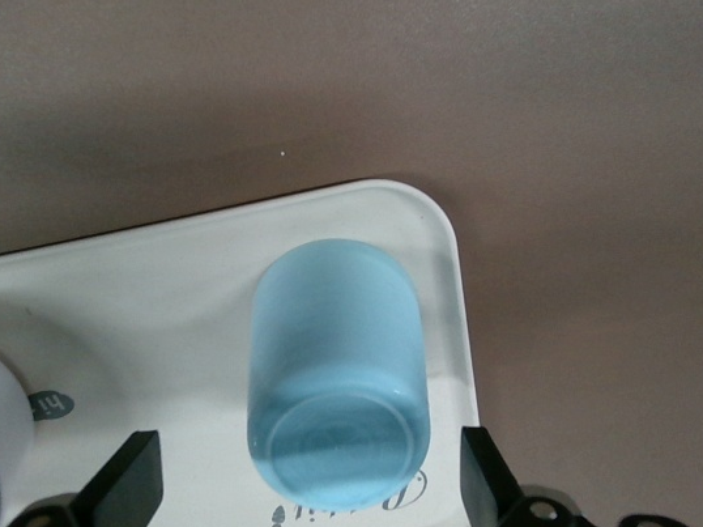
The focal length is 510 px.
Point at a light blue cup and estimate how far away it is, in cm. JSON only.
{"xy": [339, 373], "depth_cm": 14.2}
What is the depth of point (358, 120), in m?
0.202
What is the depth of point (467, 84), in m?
0.199
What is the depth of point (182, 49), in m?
0.189
